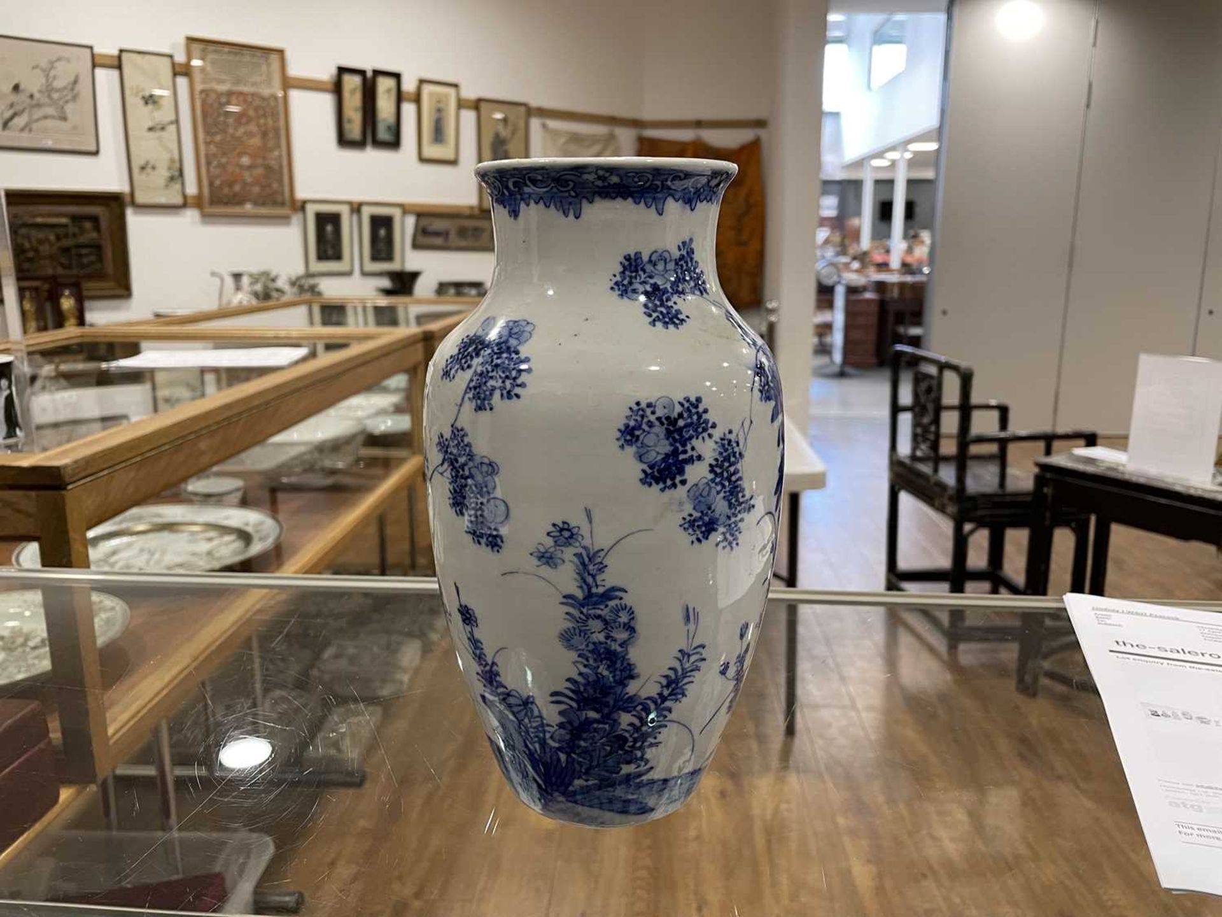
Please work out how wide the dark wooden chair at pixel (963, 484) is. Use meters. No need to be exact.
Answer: 0.68 meters
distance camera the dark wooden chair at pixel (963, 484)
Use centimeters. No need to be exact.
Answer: 411 centimeters
